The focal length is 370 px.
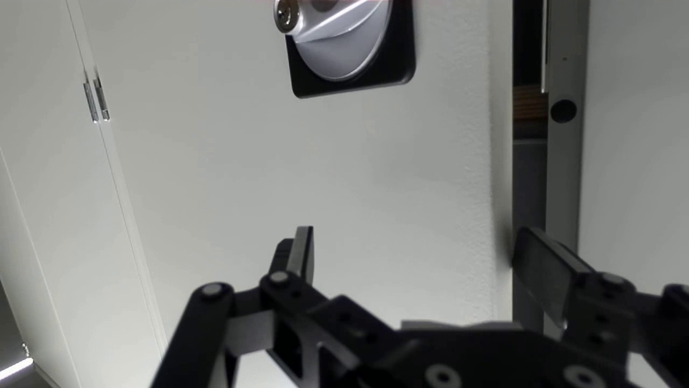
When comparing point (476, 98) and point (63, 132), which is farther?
point (63, 132)

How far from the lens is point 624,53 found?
211mm

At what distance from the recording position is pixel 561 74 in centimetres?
23.3

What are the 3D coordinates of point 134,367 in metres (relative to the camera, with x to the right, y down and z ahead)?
(-0.449, 0.383, 0.810)

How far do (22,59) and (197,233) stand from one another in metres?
0.57

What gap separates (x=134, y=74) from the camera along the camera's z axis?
19.68 inches

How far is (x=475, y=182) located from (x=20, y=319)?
1.90 meters

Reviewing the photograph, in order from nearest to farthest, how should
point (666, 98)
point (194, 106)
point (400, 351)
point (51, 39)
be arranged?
1. point (400, 351)
2. point (666, 98)
3. point (194, 106)
4. point (51, 39)

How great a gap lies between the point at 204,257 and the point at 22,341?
1.63 metres

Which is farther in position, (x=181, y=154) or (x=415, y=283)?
(x=181, y=154)

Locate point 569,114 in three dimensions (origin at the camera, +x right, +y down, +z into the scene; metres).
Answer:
(0.148, -0.051, 0.236)

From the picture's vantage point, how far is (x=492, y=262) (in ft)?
0.50

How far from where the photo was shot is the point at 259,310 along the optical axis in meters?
0.11

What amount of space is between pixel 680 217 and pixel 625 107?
0.07 m

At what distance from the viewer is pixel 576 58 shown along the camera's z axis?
0.23 metres

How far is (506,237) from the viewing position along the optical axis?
15.3 centimetres

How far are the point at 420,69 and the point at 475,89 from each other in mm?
25

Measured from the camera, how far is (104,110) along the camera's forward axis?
57.9 centimetres

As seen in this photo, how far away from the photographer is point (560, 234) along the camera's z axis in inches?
10.20

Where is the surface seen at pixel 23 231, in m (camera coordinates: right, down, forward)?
(-0.910, 0.109, 1.065)

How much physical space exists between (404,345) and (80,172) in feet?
2.65

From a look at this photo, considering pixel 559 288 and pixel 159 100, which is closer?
pixel 559 288

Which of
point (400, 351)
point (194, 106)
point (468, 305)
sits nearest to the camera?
point (400, 351)
